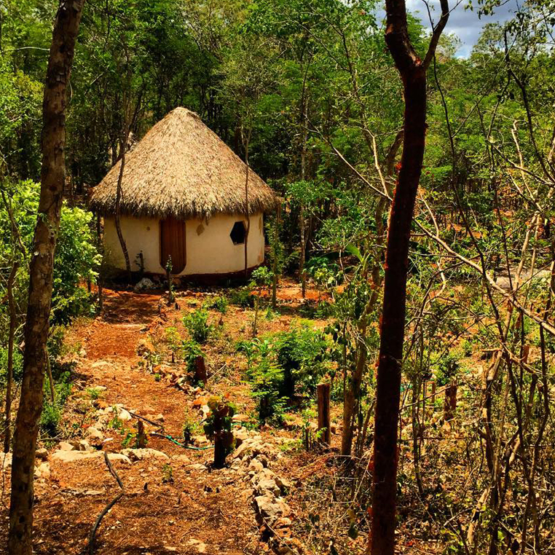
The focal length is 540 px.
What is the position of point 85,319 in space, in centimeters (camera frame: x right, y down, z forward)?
(-351, 76, 992)

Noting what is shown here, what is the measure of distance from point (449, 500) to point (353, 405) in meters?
1.44

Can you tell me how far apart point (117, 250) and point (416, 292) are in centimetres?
1186

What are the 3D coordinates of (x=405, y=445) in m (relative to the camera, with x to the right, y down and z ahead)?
(1.06, 1.40, 4.53)

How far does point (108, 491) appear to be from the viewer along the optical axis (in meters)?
4.43

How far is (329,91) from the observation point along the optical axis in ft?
40.2

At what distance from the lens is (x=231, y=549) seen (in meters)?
3.82

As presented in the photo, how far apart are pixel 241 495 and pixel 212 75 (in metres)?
18.5

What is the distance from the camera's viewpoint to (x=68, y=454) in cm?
505

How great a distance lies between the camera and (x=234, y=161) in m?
15.3

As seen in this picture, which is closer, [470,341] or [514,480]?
[470,341]

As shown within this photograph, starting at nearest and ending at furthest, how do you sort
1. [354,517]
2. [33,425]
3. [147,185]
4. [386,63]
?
[33,425]
[354,517]
[386,63]
[147,185]

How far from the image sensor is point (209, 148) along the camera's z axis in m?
14.9

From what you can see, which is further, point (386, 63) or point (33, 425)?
point (386, 63)

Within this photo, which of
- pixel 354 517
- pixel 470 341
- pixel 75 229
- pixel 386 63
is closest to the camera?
pixel 470 341

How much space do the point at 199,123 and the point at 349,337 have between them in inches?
489

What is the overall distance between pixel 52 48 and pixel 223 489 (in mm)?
3707

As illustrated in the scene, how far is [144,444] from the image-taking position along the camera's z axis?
542 centimetres

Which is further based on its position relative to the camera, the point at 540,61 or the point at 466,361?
the point at 466,361

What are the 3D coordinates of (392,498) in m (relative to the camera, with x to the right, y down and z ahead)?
(0.53, 1.01, 2.49)

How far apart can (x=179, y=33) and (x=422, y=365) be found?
63.8 feet

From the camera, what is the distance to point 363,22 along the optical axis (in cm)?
974

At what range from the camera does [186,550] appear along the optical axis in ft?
12.2
